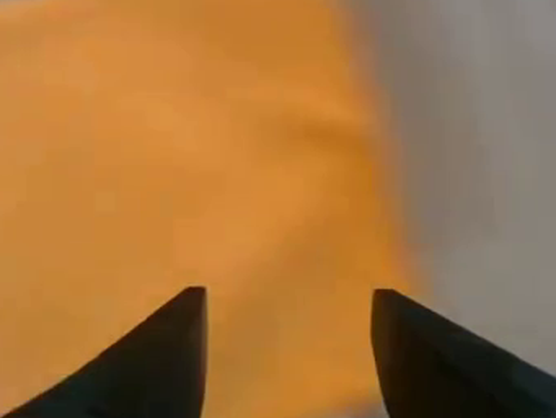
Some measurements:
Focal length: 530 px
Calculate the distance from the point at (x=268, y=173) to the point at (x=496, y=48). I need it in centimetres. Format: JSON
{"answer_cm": 11}

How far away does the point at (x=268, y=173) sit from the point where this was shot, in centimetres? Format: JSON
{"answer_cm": 19}

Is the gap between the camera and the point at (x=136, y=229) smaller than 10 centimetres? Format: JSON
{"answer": false}

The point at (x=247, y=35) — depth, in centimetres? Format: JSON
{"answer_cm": 19}

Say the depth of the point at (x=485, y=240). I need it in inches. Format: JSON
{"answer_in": 8}

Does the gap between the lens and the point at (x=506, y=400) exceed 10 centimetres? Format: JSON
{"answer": false}

